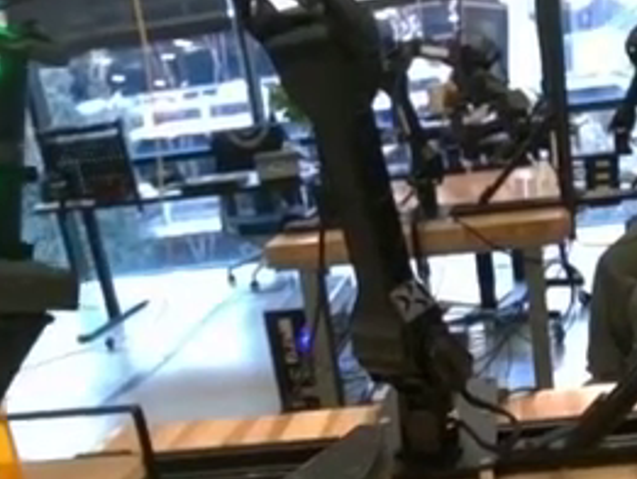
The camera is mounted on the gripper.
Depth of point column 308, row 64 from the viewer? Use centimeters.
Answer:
62.3
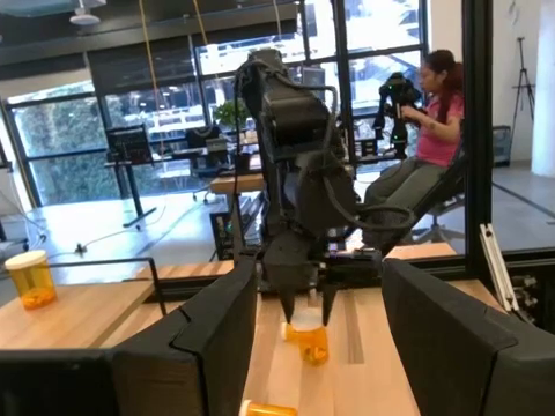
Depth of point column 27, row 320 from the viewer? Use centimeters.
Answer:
45.1
